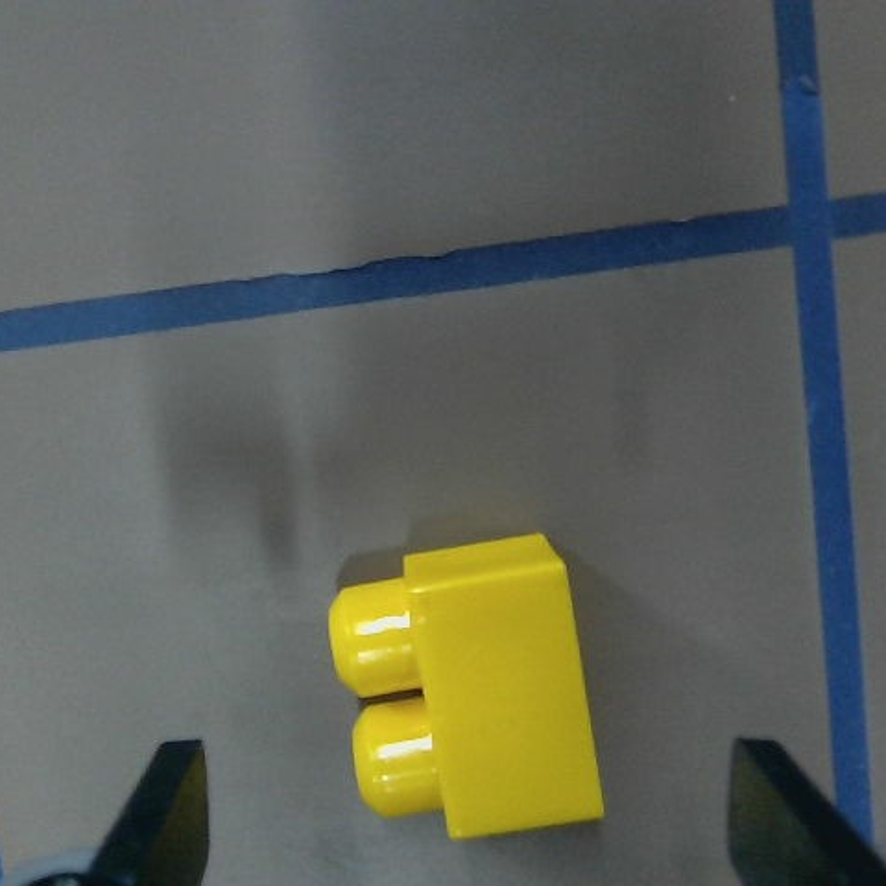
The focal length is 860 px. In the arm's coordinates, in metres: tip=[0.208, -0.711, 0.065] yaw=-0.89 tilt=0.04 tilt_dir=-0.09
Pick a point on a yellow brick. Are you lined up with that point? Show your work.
Yellow brick: at (506, 683)
Going straight down, the gripper lands at: (457, 683)
Gap right in the image ≈ 0.011 m
Gap up in the image ≈ -0.001 m
Image right, in the arm's axes = (cos(yaw), sin(yaw)) = (cos(-0.89), sin(-0.89)) = (0.629, -0.777)
Image up, in the arm's axes = (-sin(yaw), cos(yaw)) = (0.777, 0.629)
Move = gap right × image right + gap up × image up = 0.011 × (0.629, -0.777) + (-0.001) × (0.777, 0.629) = (0.006, -0.009) m
Goal = tip + move = (0.208, -0.711) + (0.006, -0.009) = (0.214, -0.720) m
Distance to move = √(0.006² + (-0.009)²) = 0.011 m
Lined up (within 0.02 m)? 0.011 < 0.02, so yes
